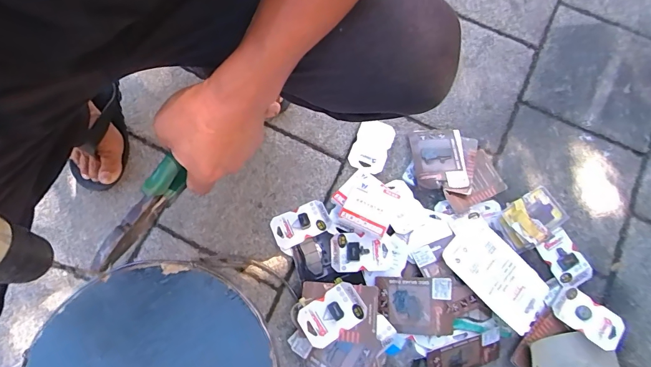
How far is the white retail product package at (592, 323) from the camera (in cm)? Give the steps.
Edge pixels: (556, 295), (621, 338)
True size: about 12.6 cm
Size in pixels = sqrt((621 - 556)^2 + (338 - 295)^2) = 78 px
Focal length: about 380 px
Depth = focal length * true size / size in pixels = 380 * 12.6 / 78 = 61.4 cm
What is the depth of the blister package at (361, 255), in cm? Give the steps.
Edge pixels: (330, 255), (392, 252)
True size: about 10.2 cm
Size in pixels = sqrt((392 - 330)^2 + (255 - 252)^2) = 62 px
Depth = focal length * true size / size in pixels = 380 * 10.2 / 62 = 62.5 cm
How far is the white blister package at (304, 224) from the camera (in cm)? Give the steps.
Edge pixels: (274, 239), (329, 216)
True size: about 10.2 cm
Size in pixels = sqrt((329 - 274)^2 + (239 - 216)^2) = 60 px
Depth = focal length * true size / size in pixels = 380 * 10.2 / 60 = 64.6 cm
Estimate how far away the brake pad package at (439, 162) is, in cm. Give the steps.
Edge pixels: (454, 129), (454, 192)
True size: about 11.4 cm
Size in pixels = 192 - 129 = 63 px
Depth = focal length * true size / size in pixels = 380 * 11.4 / 63 = 68.8 cm
